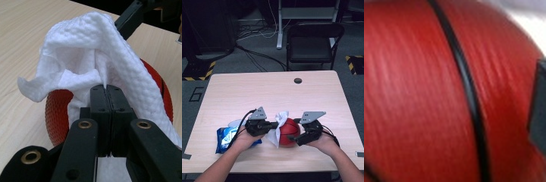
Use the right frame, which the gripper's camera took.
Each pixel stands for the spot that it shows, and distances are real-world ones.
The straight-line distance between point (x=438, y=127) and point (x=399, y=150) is 2cm.
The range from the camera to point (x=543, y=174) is 11cm.
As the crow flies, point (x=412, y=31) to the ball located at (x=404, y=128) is 3cm.
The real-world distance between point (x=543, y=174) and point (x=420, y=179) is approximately 3cm.
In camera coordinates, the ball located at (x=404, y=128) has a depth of 10cm.
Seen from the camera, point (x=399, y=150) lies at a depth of 11cm.
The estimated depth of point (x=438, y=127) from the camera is 10cm.
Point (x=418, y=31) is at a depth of 12cm.
